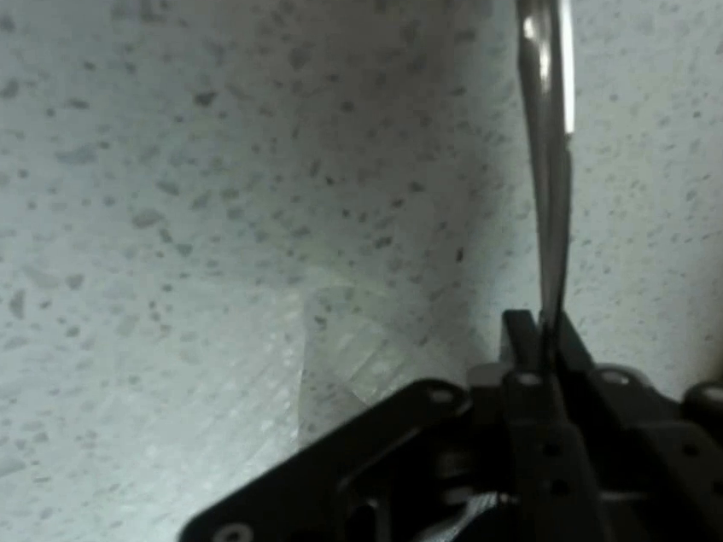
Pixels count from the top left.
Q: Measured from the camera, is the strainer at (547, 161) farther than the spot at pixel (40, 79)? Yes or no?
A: Yes
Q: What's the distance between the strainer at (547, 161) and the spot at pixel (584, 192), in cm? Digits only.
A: 3.1
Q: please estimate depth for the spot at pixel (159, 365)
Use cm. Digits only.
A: 13.7
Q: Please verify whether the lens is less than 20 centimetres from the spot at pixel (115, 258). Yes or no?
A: Yes
